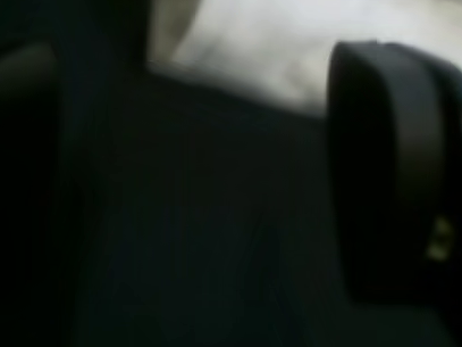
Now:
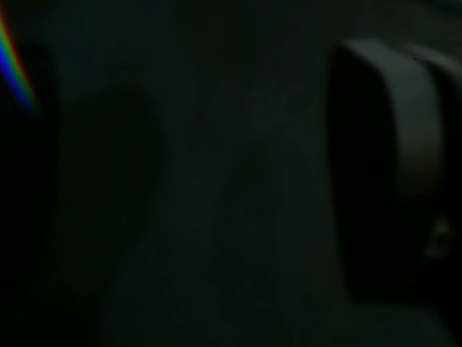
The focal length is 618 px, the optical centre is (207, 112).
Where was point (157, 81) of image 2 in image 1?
[227, 261]
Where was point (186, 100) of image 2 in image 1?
[251, 273]
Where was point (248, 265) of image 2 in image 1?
out of view
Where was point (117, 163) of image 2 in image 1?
[204, 328]
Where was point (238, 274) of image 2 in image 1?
out of view
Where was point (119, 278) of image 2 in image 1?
out of view
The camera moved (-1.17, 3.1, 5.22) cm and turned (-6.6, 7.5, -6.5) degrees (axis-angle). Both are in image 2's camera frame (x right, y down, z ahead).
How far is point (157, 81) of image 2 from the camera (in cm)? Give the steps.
Match in image 1: (227, 261)
Lens distortion: small
Corrected for the turn = (227, 261) rotated by (6.6, -7.5, 6.5) degrees = (134, 185)
Parallax in y = 185 - 81 = 104 px
Pixels from centre = 185 - 112 = 73 px
Depth = (focal length * move down - pixels from centre * move ahead) / parallax = (618 * 3.1 - 73 * 5.22) / 104 = (1915.8 - 381.06) / 104 = 1534.74 / 104 = 14.8 cm
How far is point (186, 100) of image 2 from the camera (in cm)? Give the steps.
Match in image 1: (251, 273)
Lens distortion: small
Corrected for the turn = (251, 273) rotated by (6.6, -7.5, 6.5) degrees = (156, 198)
Parallax in y = 198 - 100 = 98 px
Pixels from centre = 198 - 112 = 86 px
Depth = (focal length * move down - pixels from centre * move ahead) / parallax = (618 * 3.1 - 86 * 5.22) / 98 = (1915.8 - 448.92) / 98 = 1466.88 / 98 = 15.0 cm
